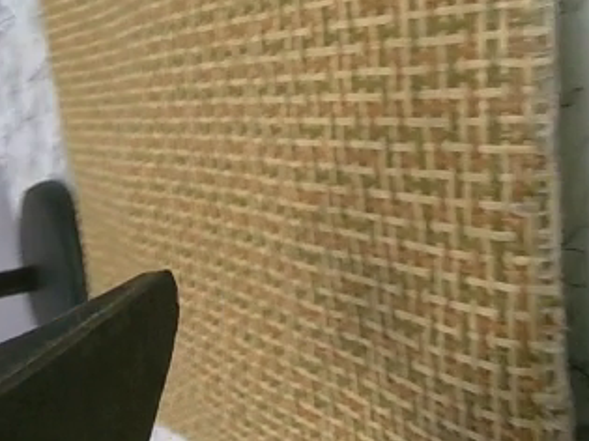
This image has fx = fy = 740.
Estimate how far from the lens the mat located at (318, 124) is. 19.0 centimeters
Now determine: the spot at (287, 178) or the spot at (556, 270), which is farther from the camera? the spot at (287, 178)
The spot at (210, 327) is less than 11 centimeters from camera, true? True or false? false
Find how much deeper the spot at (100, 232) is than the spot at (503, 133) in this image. 23.1 centimeters
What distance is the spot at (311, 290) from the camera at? 21.0 centimeters
